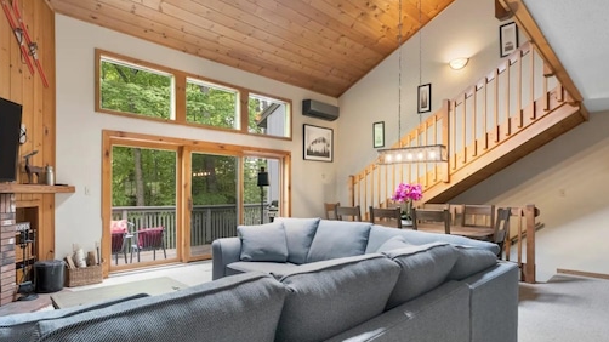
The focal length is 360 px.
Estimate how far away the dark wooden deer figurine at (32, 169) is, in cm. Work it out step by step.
Edges: (34, 150), (34, 183)
Real size ~ 33.2 cm
Size in pixels = 183 - 150 = 33 px
Distance from the camera = focal length * real size / size in pixels = 360 * 33.2 / 33 = 362.2 cm
